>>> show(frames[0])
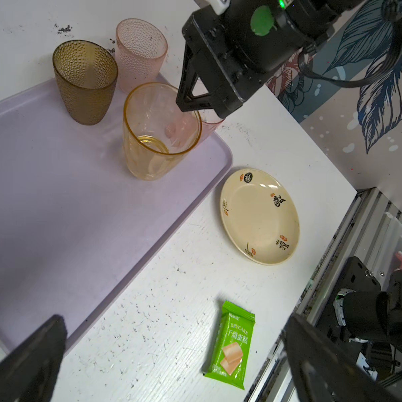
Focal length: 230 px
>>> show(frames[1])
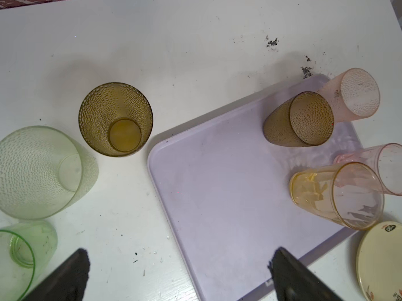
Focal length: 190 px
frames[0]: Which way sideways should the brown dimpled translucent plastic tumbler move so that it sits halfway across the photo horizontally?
right
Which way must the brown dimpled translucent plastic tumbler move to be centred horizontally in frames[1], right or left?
left
